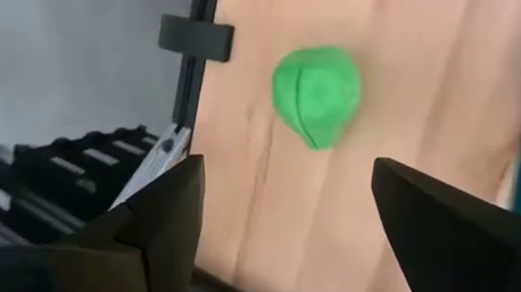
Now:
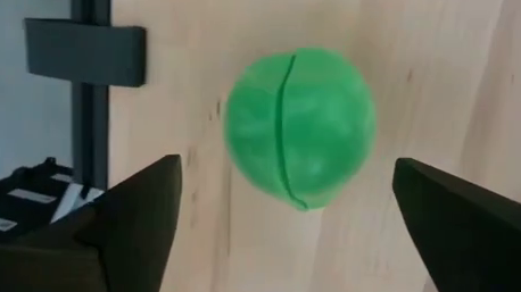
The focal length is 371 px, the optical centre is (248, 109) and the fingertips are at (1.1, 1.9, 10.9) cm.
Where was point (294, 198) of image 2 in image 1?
[308, 136]
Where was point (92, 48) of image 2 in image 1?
[200, 36]
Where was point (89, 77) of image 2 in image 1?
[195, 53]
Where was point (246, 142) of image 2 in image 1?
[282, 98]
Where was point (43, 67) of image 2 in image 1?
[169, 44]
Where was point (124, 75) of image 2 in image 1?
[217, 54]
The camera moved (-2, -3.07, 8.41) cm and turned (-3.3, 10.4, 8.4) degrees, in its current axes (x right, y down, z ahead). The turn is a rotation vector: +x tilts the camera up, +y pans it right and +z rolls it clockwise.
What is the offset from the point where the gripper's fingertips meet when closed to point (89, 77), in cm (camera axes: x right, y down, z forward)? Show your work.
Same point in image 1: (195, 53)
Lens distortion: small
With the camera's turn undone = (195, 53) rotated by (3.3, -10.4, -8.4) degrees = (113, 42)
Disparity in y = 42 - 77 = -35 px
Pixels from centre = 42 - 109 = -67 px
Depth = (focal length * move down - pixels from centre * move ahead) / disparity = (371 * (-3.07) - (-67) * 8.41) / (-35) = (-1138.97 - (-563.47)) / (-35) = -575.5 / (-35) = 16.4 cm
Right of the camera = (x - centre x) * depth / focal length = (89 - 248) * 16.4 / 371 = -7.0 cm
Down from the camera = (y - centre y) * depth / focal length = (77 - 109) * 16.4 / 371 = -1.4 cm
Offset = (right, down, depth) - fingertips = (-7.0, -1.4, 16.4) - (1.1, 1.9, 10.9) = (-8.1, -3.3, 5.5) cm
Between the fingers? no
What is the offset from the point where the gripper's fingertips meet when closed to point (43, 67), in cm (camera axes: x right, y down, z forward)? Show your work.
Same point in image 1: (169, 44)
Lens distortion: small
With the camera's turn undone = (169, 44) rotated by (3.3, -10.4, -8.4) degrees = (83, 35)
Disparity in x = 83 - 43 = 40 px
Pixels from centre = 83 - 248 = -165 px
Depth = (focal length * move right - pixels from centre * move ahead) / disparity = (371 * (-2) - (-165) * 8.41) / 40 = (-742 - (-1387.65)) / 40 = 645.65 / 40 = 16.1 cm
Right of the camera = (x - centre x) * depth / focal length = (43 - 248) * 16.1 / 371 = -8.9 cm
Down from the camera = (y - centre y) * depth / focal length = (67 - 109) * 16.1 / 371 = -1.8 cm
Offset = (right, down, depth) - fingertips = (-8.9, -1.8, 16.1) - (1.1, 1.9, 10.9) = (-10.0, -3.7, 5.2) cm
Between the fingers? no
